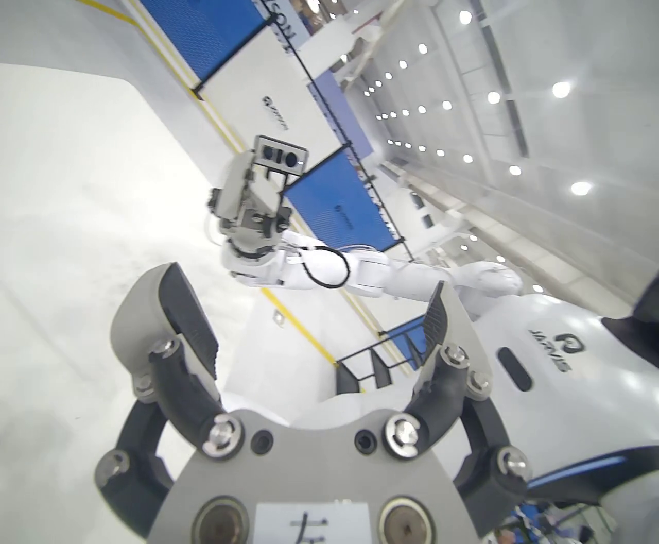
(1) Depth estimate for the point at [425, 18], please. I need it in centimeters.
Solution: 397.2 cm
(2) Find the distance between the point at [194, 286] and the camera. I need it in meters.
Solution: 0.462 m
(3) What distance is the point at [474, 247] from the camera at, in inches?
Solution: 223.9 in
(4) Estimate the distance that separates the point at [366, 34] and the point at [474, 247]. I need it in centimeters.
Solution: 500.3 cm
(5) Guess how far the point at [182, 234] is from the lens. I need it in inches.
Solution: 19.5 in
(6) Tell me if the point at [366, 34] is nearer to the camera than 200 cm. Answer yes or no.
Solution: No
